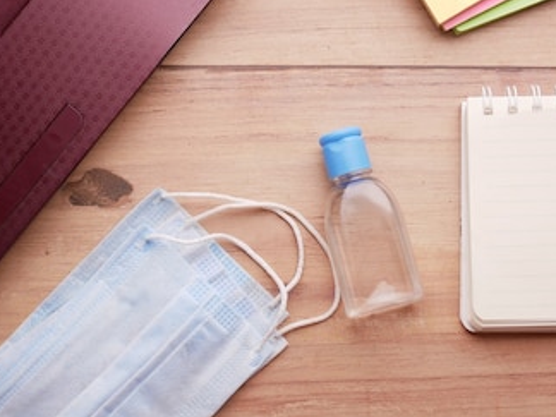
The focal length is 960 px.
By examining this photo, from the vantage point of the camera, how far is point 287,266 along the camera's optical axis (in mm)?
772

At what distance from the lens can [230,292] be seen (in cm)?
77

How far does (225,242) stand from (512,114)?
9.8 inches

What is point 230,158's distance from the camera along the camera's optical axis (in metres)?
0.78

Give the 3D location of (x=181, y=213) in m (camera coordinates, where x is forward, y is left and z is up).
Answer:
(0.77, 0.08, 0.00)

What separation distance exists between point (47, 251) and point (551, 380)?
412 mm

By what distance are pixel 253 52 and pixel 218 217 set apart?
5.3 inches

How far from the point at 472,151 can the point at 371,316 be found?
15cm

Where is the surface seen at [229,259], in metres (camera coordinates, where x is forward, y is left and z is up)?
(0.77, 0.04, -0.04)

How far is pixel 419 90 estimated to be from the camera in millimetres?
780

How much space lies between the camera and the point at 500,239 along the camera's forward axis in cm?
76

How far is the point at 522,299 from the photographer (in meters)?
0.75

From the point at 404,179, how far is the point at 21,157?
0.30 m

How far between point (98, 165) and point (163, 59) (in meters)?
0.10

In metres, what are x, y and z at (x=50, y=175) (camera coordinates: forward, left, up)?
(0.73, 0.17, 0.02)

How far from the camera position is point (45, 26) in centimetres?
72

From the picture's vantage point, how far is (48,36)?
72 cm

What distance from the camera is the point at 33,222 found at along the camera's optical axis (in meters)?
0.77
